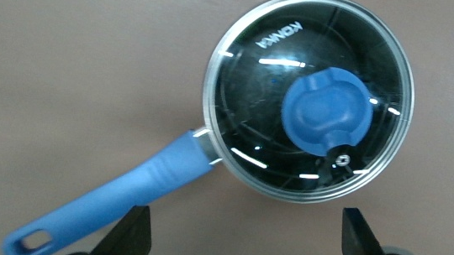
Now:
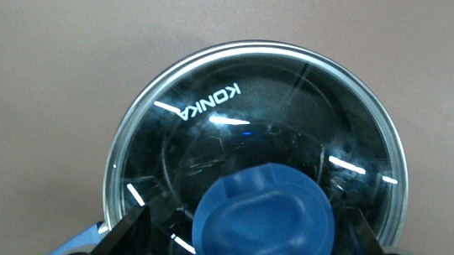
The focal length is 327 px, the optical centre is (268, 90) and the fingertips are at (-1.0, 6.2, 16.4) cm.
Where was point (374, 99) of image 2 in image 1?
[392, 36]
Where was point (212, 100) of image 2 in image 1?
[281, 33]
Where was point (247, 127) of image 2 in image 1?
[307, 53]
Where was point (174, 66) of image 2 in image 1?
[252, 9]
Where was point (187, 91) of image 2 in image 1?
[262, 28]
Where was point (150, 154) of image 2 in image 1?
[238, 73]
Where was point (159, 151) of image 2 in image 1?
[245, 71]
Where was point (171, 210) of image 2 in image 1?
[255, 109]
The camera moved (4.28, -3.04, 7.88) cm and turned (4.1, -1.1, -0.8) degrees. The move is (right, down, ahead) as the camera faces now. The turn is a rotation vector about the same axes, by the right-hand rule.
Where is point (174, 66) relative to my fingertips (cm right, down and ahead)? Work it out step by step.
Match in image 1: (252, 9)
Lens distortion: small
With the camera's turn undone = (252, 9) rotated by (-4.1, 1.1, 0.8) degrees = (259, 33)
Parallax in x = 259 - 174 = 85 px
Pixels from centre = 259 - 268 = -9 px
Depth = (focal length * move right - pixels from centre * move ahead) / parallax = (327 * 4.28 - (-9) * 7.88) / 85 = (1399.56 - (-70.92)) / 85 = 1470.48 / 85 = 17.3 cm
Right of the camera = (x - centre x) * depth / focal length = (174 - 268) * 17.3 / 327 = -5.0 cm
Down from the camera = (y - centre y) * depth / focal length = (66 - 90) * 17.3 / 327 = -1.3 cm
Offset = (right, down, depth) - fingertips = (-5.0, -1.3, 17.3) - (-1.0, 6.2, 16.4) = (-4.0, -7.5, 0.9) cm
If I closed now, would that point be between the fingertips? no
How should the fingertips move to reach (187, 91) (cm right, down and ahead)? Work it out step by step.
Match in image 1: (262, 28)
Lens distortion: small
With the camera's turn undone = (262, 28) rotated by (-4.1, 1.1, 0.8) degrees = (269, 52)
Parallax in x = 269 - 187 = 82 px
Pixels from centre = 269 - 268 = 1 px
Depth = (focal length * move right - pixels from centre * move ahead) / parallax = (327 * 4.28 - 1 * 7.88) / 82 = (1399.56 - 7.88) / 82 = 1391.68 / 82 = 17.0 cm
Right of the camera = (x - centre x) * depth / focal length = (187 - 268) * 17.0 / 327 = -4.2 cm
Down from the camera = (y - centre y) * depth / focal length = (91 - 90) * 17.0 / 327 = 0.1 cm
Offset = (right, down, depth) - fingertips = (-4.2, 0.1, 17.0) - (-1.0, 6.2, 16.4) = (-3.2, -6.1, 0.6) cm
If I closed now, would that point be between the fingertips? no
